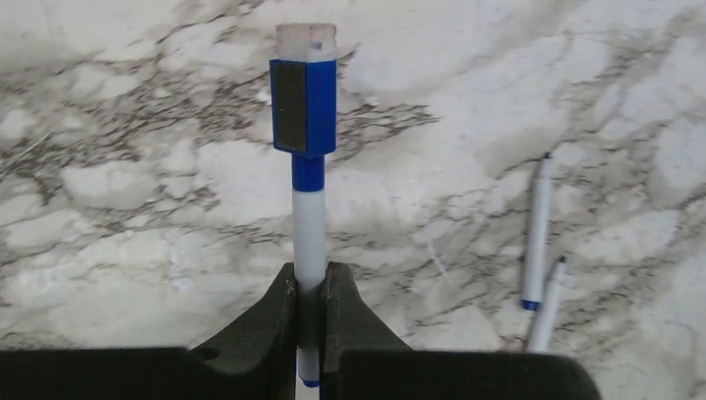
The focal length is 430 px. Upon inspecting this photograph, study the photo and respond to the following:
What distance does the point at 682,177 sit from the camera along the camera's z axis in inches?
10.55

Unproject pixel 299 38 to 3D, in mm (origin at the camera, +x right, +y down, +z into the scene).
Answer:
(-12, -37, 98)

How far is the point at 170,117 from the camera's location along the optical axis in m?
0.201

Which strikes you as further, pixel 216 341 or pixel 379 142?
pixel 379 142

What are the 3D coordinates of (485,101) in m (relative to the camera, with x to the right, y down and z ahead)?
(0.073, -0.055, 0.243)

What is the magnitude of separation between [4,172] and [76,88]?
4.8 cm

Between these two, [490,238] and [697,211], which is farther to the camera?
[697,211]

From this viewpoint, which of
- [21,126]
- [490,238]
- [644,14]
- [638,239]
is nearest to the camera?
[21,126]

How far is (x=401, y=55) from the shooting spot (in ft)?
0.770

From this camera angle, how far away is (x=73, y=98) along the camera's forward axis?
7.57 inches

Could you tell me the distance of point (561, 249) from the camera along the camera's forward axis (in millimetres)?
241

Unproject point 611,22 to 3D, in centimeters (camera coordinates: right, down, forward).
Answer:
(15.9, -10.9, 27.1)

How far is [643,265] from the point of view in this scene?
0.252 m

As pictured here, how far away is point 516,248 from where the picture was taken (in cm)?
23.5

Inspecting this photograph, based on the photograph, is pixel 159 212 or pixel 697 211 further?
pixel 697 211

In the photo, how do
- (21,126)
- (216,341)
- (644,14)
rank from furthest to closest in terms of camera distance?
(644,14) → (21,126) → (216,341)

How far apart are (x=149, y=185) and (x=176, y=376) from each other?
0.601ft

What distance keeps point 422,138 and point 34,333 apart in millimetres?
204

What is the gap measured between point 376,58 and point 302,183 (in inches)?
5.55

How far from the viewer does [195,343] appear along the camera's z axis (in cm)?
18.9

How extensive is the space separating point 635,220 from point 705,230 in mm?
51

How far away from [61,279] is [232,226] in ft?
0.254

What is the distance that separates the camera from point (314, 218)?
11.6cm
